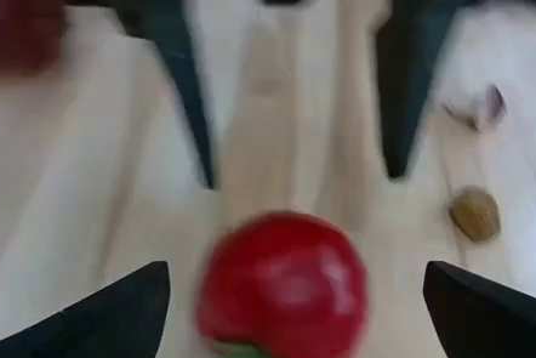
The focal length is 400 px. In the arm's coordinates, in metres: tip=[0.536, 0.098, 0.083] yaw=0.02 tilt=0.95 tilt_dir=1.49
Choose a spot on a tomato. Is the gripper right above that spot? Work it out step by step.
Tomato: at (284, 299)
Going straight down, the gripper lands at: (297, 304)
Offset right in the picture ≈ -0.004 m
Offset up in the picture ≈ 0.002 m
Picture right, in the arm's axes = (cos(yaw), sin(yaw)) = (cos(0.02), sin(0.02)) = (1.000, 0.020)
Picture up, in the arm's axes = (-sin(yaw), cos(yaw)) = (-0.020, 1.000)
Move = offset right * picture right + offset up * picture up = -0.004 * (1.000, 0.020) + 0.002 * (-0.020, 1.000) = (-0.004, 0.002) m
Target = tip + move = (0.536, 0.098) + (-0.004, 0.002) = (0.532, 0.100) m
Distance to move = sqrt((-0.004)^2 + 0.002^2) = 0.004 m
Lined up (within 0.02 m)? 0.004 < 0.02, so yes
